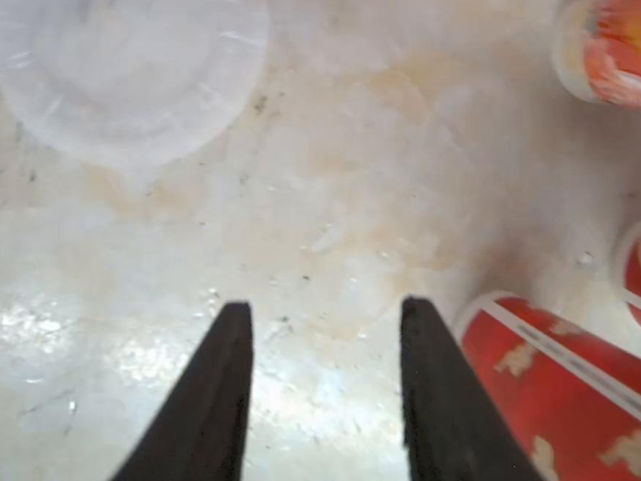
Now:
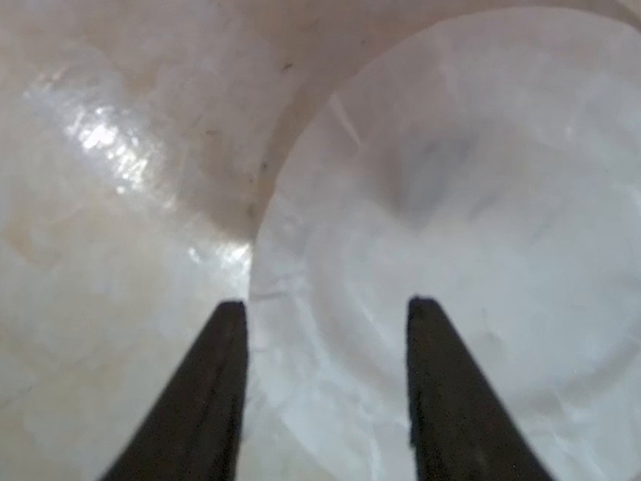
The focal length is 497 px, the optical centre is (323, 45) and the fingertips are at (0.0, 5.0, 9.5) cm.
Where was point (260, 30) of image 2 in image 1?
out of view
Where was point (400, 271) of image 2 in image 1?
[82, 45]
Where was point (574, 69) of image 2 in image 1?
out of view
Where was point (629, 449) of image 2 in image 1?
[240, 92]
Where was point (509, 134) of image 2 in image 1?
out of view
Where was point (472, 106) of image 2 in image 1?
out of view
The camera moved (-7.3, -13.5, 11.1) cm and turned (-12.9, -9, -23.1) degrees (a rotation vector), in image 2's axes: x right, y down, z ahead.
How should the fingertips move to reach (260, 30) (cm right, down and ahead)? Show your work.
In image 1: out of view, so can't triangulate
Depth by eye ≈ 10.2 cm
Right of the camera = (x - centre x) · depth / focal length = (260 - 323) · 10.2 / 497 = -1.3 cm
Down from the camera = (y - centre y) · depth / focal length = (30 - 45) · 10.2 / 497 = -0.3 cm
Offset = (right, down, depth) - fingertips = (-1.3, -0.3, 10.2) - (0.0, 5.0, 9.5) = (-1.3, -5.3, 0.7) cm
Between the fingers? no
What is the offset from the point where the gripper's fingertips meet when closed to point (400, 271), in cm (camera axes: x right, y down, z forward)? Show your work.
In image 1: (82, 45)
Lens distortion: small
With the camera's turn undone = (82, 45) rotated by (12.9, 9, 23.1) degrees = (203, -142)
Parallax in y = -142 - 271 = -413 px
Pixels from centre = -142 - 45 = -187 px
Depth = (focal length · move down - pixels from centre · move ahead) / parallax = (497 · (-13.5) - (-187) · 11.1) / (-413) = (-6709.5 - (-2075.7)) / (-413) = -4633.8 / (-413) = 11.2 cm
Right of the camera ≈ 1.7 cm
Down from the camera ≈ 4.8 cm
Offset = (right, down, depth) - fingertips = (1.7, 4.8, 11.2) - (0.0, 5.0, 9.5) = (1.7, -0.2, 1.7) cm
Between the fingers? no
